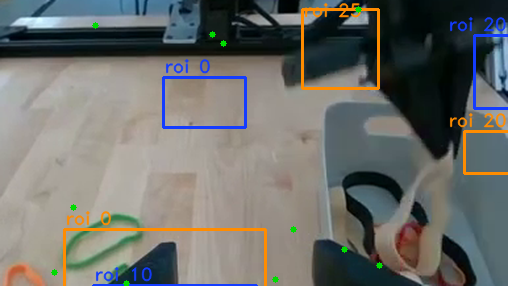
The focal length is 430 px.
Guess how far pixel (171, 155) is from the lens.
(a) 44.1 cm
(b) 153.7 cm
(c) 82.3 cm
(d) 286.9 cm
(a) 44.1 cm
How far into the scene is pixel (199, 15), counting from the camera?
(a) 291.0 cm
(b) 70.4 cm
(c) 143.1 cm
(b) 70.4 cm
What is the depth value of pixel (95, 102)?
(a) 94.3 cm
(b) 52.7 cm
(b) 52.7 cm
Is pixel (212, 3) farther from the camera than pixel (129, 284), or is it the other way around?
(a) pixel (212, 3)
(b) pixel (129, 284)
(a) pixel (212, 3)
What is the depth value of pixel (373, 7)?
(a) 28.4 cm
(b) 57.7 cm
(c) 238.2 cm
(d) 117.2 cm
(a) 28.4 cm
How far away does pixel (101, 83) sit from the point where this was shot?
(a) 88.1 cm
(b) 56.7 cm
(b) 56.7 cm
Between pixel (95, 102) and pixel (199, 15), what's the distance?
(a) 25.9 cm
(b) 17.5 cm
(a) 25.9 cm
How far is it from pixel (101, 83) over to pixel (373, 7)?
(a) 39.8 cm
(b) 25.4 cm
(a) 39.8 cm
